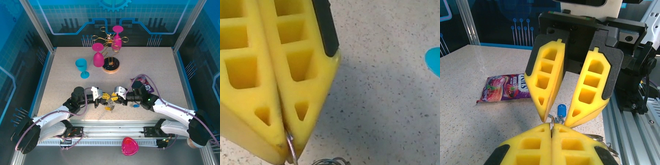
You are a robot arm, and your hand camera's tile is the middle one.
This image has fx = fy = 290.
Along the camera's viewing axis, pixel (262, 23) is 96mm out.
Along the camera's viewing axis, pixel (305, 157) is 296mm out.
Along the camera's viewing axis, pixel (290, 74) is 96mm out.
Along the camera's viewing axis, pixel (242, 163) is 275mm out.
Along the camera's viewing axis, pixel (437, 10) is 546mm out.
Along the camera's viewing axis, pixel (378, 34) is 464mm out.
